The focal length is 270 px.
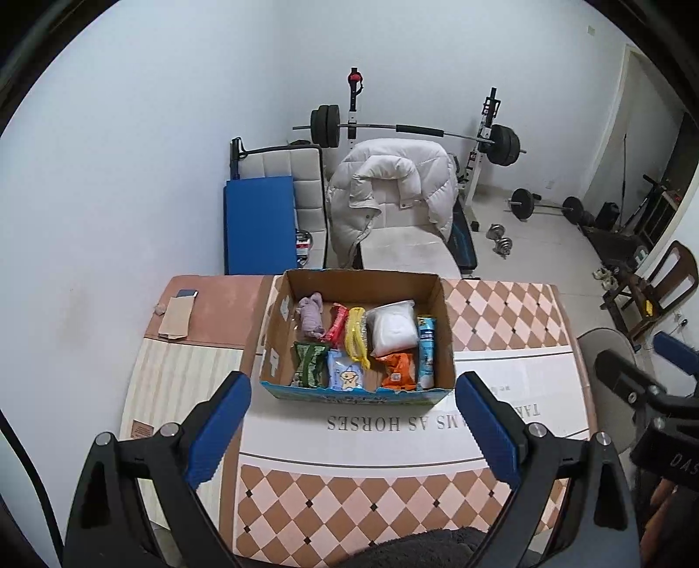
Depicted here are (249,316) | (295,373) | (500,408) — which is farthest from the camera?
(249,316)

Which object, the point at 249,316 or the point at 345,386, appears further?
the point at 249,316

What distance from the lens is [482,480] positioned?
0.41 meters

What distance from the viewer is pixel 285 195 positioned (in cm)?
105.9

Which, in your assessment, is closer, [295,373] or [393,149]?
[295,373]

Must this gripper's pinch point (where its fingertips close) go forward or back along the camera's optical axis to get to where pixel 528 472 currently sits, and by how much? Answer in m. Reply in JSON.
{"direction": "back", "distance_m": 0.079}

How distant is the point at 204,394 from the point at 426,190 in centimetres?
116.2

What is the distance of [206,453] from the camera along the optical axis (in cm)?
7.1

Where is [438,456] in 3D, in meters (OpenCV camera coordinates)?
(0.173, 0.323, 0.449)

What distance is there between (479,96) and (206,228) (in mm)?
2193

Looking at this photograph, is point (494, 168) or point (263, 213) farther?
point (494, 168)

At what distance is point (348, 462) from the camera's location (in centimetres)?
44.8

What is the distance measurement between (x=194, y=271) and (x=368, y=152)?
840 millimetres

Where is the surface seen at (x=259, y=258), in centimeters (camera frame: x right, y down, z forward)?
(-39.2, -16.1, 107.5)

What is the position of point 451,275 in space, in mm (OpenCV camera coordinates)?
(431, -89, 1116)

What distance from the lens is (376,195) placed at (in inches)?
45.19

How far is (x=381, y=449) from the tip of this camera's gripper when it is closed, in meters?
0.43

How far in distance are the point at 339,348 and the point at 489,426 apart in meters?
0.49

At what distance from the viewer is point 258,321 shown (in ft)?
2.09

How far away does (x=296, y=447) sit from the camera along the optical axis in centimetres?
46.5

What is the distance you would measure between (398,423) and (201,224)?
925 mm

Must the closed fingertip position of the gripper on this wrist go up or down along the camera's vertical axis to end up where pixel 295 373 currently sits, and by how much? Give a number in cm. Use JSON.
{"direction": "down", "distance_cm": 11.8}

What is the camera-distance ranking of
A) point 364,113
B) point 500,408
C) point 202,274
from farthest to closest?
1. point 364,113
2. point 202,274
3. point 500,408

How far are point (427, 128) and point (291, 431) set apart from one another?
6.363ft

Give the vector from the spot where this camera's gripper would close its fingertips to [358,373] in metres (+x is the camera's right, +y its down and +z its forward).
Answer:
(0.013, 0.122, 0.398)

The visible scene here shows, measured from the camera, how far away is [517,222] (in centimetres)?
208.4

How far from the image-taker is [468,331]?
2.026ft
